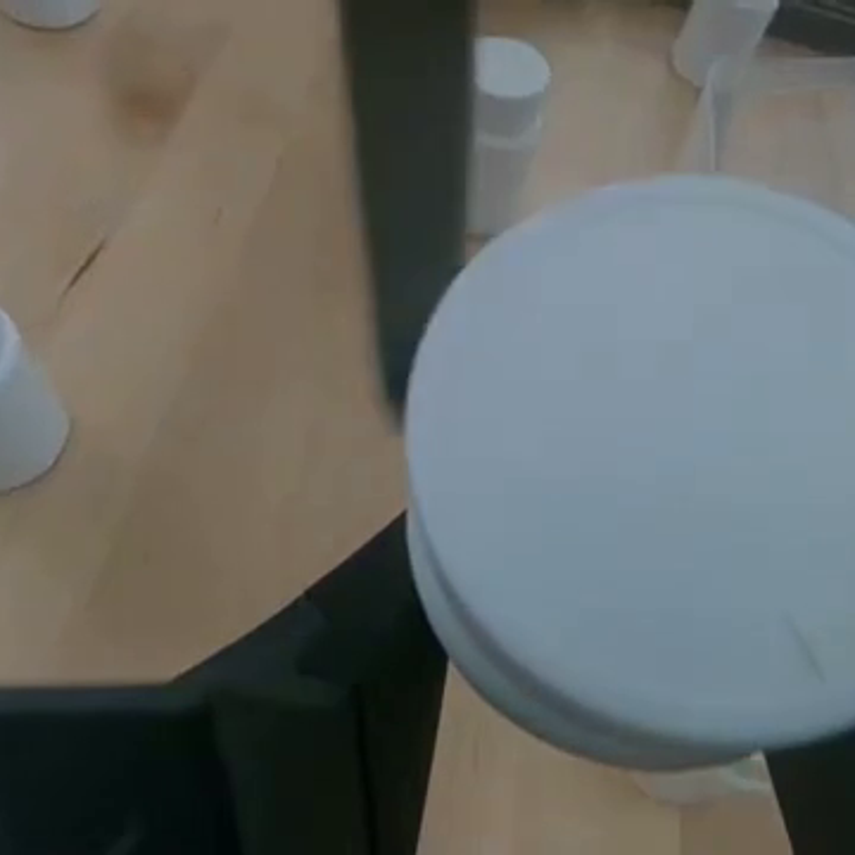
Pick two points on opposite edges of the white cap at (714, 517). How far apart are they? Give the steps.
Physical size ≈ 4.7 cm
Edges: (653, 182), (757, 750)
Size in the image = √((757 − 653)² + (750 − 182)²) = 577 px
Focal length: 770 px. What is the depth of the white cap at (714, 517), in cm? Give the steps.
Distance = focal length × physical size / size in the image = 770 × 4.7 / 577 = 6.3 cm
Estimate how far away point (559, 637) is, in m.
0.06
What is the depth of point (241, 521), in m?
0.25
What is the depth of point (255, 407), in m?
0.27
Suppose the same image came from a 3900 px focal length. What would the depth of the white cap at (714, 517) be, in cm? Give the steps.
Distance = focal length × physical size / size in the image = 3900 × 4.7 / 577 = 31.8 cm
